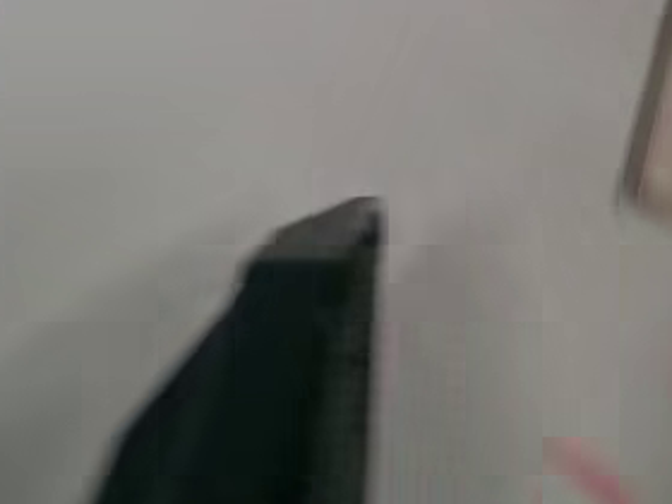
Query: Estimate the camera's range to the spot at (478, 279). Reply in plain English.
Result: The spot at (478, 279) has a depth from the camera of 151 mm.
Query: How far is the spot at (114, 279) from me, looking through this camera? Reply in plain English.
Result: The camera depth at the spot at (114, 279) is 150 mm.
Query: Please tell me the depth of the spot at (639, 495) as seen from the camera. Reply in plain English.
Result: From the viewpoint of this photo, the spot at (639, 495) is 131 mm away.
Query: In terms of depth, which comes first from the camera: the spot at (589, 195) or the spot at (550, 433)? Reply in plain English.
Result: Comparing the spot at (589, 195) with the spot at (550, 433), the nearer to the camera is the spot at (550, 433).
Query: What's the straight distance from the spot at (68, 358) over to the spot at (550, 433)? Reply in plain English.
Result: From the spot at (68, 358) to the spot at (550, 433) it is 69 mm.
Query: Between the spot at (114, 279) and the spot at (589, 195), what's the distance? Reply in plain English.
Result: Between the spot at (114, 279) and the spot at (589, 195), the distance is 79 mm.
